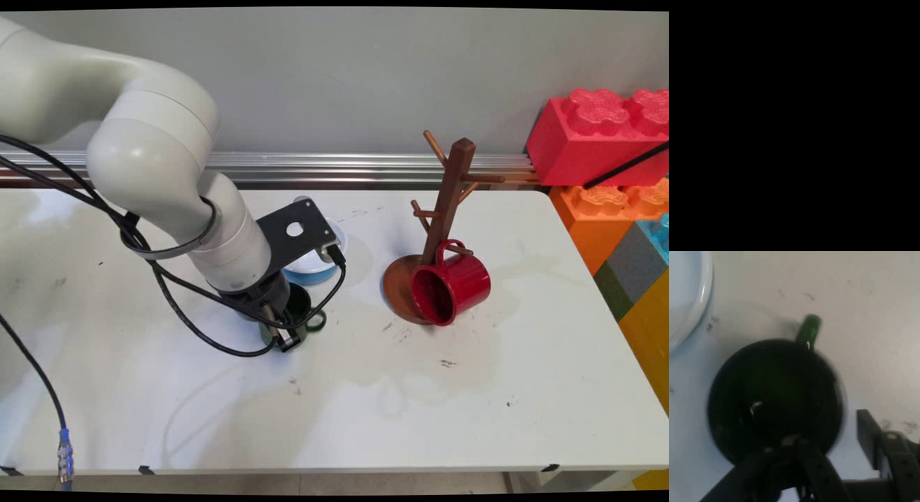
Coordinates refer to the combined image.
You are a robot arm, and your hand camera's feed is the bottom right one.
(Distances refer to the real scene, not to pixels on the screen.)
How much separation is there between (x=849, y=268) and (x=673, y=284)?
15.7 centimetres

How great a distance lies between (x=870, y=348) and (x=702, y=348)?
0.496 ft

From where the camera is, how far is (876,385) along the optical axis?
0.278 metres

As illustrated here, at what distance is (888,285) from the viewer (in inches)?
10.76

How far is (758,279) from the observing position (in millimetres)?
281

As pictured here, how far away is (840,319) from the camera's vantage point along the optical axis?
0.277 meters

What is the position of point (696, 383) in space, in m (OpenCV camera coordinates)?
(-0.091, 0.006, 0.290)

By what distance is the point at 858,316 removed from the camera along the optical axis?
0.276m

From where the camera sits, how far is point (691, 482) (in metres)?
0.294

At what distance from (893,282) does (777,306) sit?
0.100 meters

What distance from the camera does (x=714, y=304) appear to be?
28.5 centimetres

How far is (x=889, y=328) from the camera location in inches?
10.82

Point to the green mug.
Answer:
(775, 399)

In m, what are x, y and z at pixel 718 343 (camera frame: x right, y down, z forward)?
(-0.070, -0.030, 0.287)

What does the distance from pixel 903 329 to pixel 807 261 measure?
0.101m
